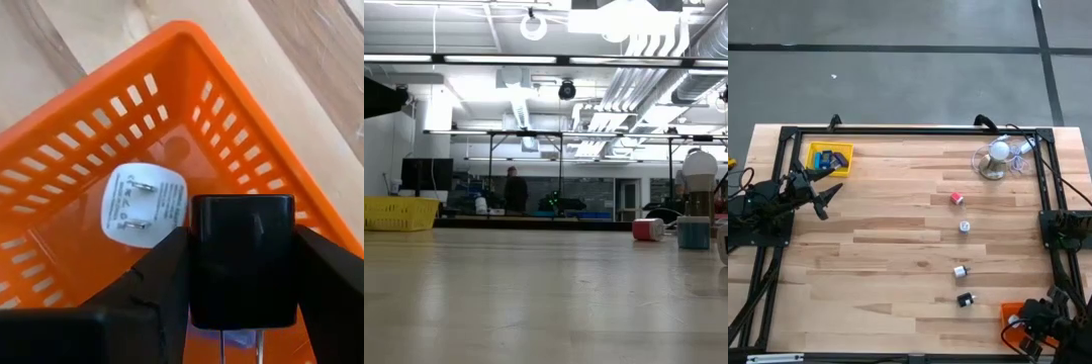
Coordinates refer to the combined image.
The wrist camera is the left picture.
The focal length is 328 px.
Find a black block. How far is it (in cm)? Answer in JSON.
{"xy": [243, 243], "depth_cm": 9.5}
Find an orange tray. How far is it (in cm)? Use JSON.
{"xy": [36, 218], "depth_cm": 14.7}
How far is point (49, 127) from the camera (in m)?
0.103
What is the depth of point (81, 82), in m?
0.100
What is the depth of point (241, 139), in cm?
12.2
